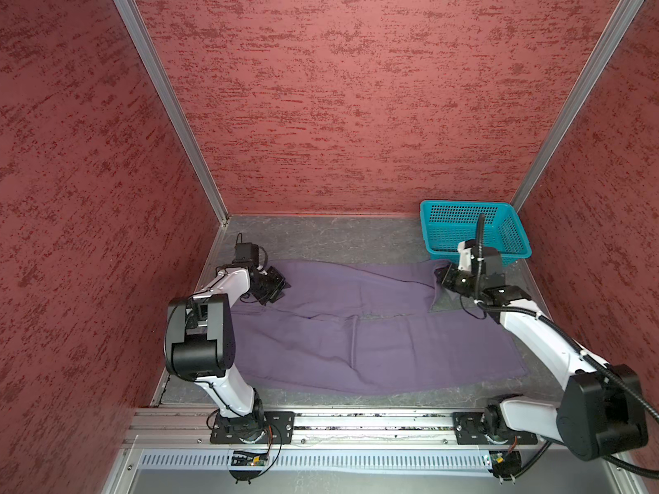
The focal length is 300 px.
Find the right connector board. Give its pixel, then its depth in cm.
(506, 465), 74.5 cm
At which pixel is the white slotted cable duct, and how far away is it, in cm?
(146, 460), 71.5 cm
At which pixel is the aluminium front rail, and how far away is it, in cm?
(149, 427), 76.4 cm
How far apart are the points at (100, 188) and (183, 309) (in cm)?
40.0
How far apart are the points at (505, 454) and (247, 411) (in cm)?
62.4
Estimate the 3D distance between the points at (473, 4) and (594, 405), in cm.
85.8
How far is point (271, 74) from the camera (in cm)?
84.2
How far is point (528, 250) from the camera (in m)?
1.006
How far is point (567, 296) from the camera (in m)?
0.941
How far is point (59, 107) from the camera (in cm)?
56.8
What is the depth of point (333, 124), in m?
0.949
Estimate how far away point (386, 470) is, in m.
0.702
